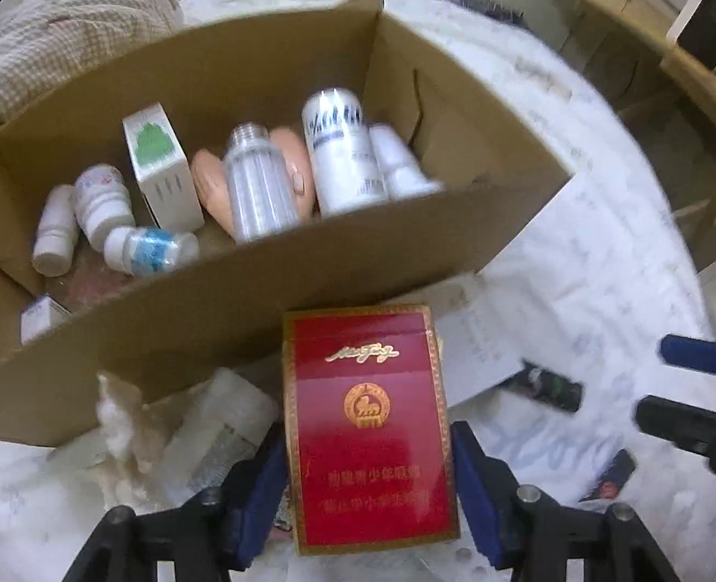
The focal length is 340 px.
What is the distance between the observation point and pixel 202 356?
11.5cm

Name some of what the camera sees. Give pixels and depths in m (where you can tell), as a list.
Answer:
- clear bottle (256,186)
- red cigarette pack (371,429): 0.101 m
- white can (341,153): 0.167 m
- cardboard box (237,295): 0.091 m
- white-and-green carton (161,167): 0.136 m

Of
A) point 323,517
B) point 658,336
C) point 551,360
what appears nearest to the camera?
point 323,517

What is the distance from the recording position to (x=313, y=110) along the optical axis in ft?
0.592

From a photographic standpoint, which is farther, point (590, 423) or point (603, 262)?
point (603, 262)

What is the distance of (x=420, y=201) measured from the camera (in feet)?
0.293

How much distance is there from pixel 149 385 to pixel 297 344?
6.6 cm

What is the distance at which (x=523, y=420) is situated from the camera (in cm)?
15.3

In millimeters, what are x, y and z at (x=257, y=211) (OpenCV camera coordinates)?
(-43, -35, 140)

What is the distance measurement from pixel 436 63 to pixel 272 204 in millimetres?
124

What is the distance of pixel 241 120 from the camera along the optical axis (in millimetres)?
217

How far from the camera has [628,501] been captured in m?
0.130

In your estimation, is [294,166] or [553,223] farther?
[553,223]

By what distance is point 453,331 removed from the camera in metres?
0.151

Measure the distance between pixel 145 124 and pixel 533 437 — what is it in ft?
0.927

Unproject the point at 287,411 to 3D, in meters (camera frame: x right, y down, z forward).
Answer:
(-0.023, 0.039, 0.103)

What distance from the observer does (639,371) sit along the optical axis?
0.585 ft

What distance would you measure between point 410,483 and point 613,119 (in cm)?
58.6
